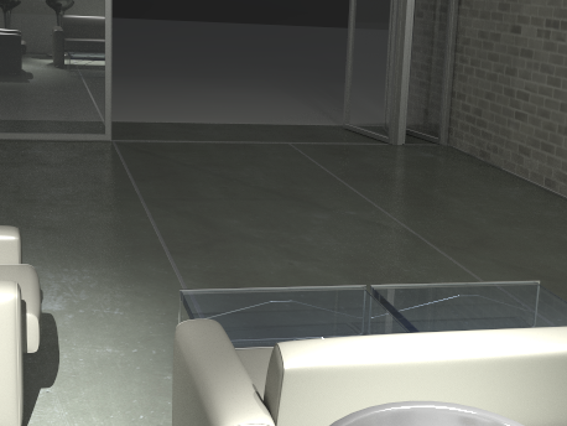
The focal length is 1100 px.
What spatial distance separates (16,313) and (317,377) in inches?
54.6

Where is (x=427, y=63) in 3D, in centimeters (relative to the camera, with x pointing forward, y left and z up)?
(1094, -144, 148)

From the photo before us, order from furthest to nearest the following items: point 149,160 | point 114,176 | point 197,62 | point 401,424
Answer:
point 197,62, point 149,160, point 114,176, point 401,424

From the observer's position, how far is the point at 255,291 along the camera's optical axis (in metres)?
4.67

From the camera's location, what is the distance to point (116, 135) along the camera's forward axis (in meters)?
10.4

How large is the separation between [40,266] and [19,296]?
7.43 ft

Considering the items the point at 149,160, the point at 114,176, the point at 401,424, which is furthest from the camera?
the point at 149,160

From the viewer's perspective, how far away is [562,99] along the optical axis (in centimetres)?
843

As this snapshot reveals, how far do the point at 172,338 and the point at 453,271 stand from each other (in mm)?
1945

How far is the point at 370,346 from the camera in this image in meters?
2.69

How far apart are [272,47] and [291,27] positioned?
829 centimetres

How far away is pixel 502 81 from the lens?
9540 mm

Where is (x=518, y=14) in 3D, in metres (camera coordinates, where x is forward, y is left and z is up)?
(9.22, -1.98, 1.67)

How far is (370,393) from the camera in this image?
2.71 meters

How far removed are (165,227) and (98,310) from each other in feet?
5.70

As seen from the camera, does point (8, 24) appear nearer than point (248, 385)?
No

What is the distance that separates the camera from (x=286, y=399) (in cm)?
266

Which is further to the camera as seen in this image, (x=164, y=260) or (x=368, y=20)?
(x=368, y=20)

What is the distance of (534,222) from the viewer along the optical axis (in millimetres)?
7483

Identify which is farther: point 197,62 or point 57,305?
point 197,62

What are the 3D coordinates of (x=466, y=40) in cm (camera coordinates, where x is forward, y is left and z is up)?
(1033, -172, 163)

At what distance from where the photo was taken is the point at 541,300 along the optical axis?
4712 millimetres

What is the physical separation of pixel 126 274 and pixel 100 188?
88.6 inches
